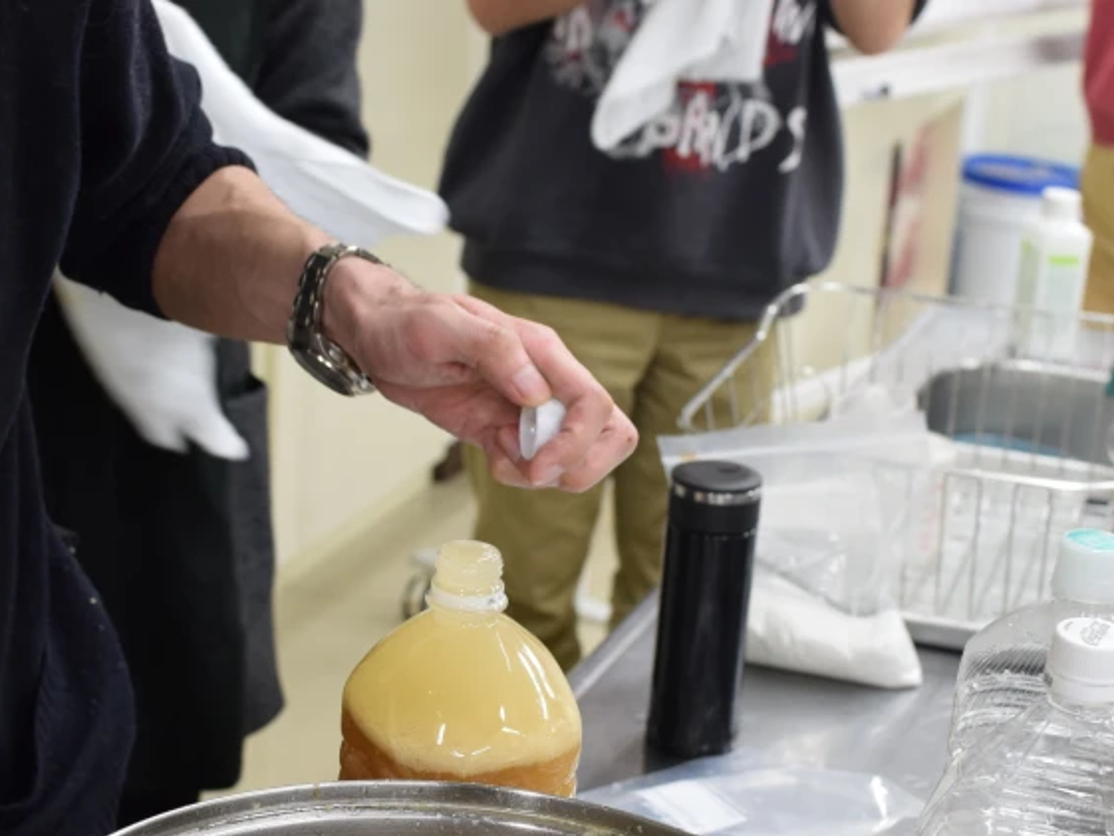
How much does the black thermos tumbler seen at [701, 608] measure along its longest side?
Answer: 0.20 m
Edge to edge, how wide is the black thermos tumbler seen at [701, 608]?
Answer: 0.06 m
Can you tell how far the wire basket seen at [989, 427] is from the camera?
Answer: 2.49 m
